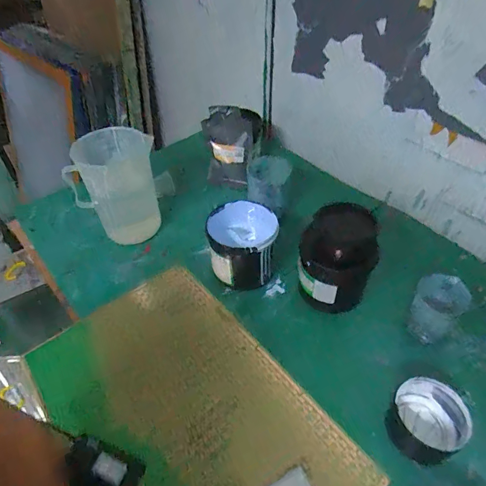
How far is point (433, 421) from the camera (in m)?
0.46
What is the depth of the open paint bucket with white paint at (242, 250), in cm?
66.7
